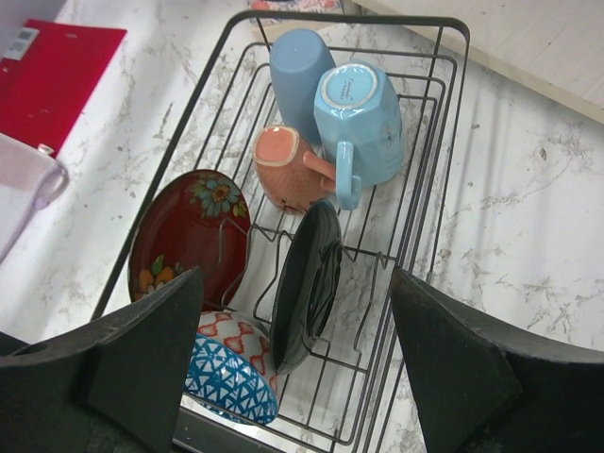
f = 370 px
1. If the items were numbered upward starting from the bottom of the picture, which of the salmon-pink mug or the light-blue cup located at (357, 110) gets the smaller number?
The salmon-pink mug.
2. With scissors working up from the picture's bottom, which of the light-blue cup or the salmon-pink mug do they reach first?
The salmon-pink mug.
